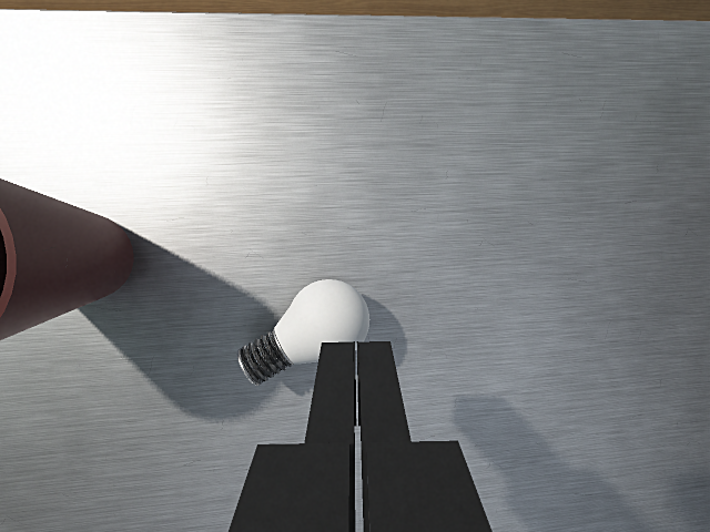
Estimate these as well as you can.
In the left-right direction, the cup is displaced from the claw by 12.5 centimeters left.
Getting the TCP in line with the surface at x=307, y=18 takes 3.1 centimeters left and 17.0 centimeters up.
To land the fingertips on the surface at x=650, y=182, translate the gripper 22.0 centimeters right, 6.4 centimeters up and 14.6 centimeters forward.
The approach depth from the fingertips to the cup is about 1.5 centimeters.
